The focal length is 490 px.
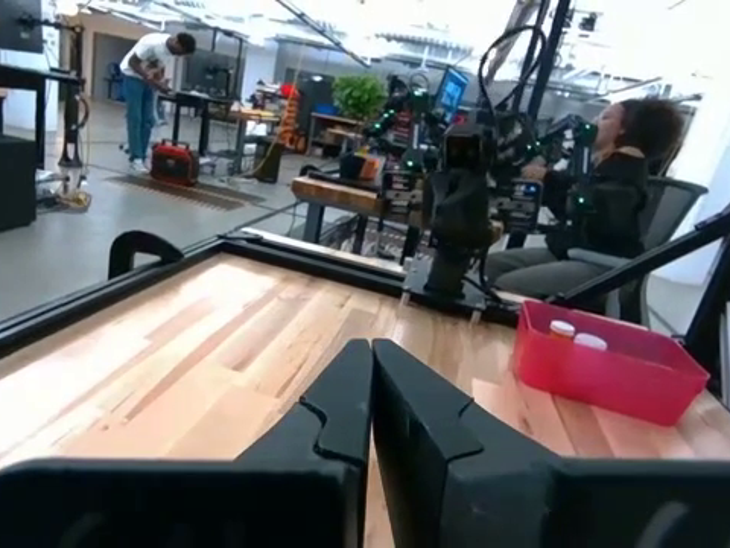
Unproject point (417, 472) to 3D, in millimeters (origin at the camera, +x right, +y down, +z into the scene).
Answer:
(8, 29, 73)

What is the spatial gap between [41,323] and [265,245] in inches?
17.75

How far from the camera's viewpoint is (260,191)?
205.95 inches

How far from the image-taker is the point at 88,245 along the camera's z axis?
3.087m

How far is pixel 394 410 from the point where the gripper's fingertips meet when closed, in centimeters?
2.7

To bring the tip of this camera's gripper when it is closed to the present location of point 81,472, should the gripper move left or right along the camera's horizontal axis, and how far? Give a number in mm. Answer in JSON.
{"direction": "left", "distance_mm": 24}

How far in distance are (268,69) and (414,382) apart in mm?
5277

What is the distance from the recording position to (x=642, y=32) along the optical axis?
431.9 centimetres

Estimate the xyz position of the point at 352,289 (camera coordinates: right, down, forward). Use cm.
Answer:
(-2.2, 2.5, 78.1)

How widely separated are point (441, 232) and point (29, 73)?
161.56 inches

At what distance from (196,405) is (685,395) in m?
0.504

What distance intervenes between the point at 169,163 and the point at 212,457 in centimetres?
521.7

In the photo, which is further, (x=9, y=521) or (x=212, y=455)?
(x=212, y=455)

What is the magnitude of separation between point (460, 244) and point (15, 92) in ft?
14.241

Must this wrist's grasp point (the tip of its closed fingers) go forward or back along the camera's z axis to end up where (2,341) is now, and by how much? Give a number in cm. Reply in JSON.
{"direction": "forward", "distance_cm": 29.5}

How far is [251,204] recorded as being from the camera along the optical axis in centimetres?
502.5

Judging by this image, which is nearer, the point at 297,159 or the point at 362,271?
the point at 362,271

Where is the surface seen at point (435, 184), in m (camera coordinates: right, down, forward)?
(0.099, -0.126, 0.710)

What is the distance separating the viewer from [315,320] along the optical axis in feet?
2.089

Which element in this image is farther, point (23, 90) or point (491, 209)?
point (23, 90)

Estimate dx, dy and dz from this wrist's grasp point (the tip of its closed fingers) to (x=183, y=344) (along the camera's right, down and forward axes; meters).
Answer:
(-0.193, 0.054, 0.392)

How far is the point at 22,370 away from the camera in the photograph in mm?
398

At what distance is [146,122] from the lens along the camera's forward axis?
15.523 ft

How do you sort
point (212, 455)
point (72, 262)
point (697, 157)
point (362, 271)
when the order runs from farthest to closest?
point (697, 157)
point (72, 262)
point (362, 271)
point (212, 455)

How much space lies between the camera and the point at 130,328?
0.508 meters

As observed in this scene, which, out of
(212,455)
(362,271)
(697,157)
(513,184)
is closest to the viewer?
(212,455)

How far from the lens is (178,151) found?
4974 mm
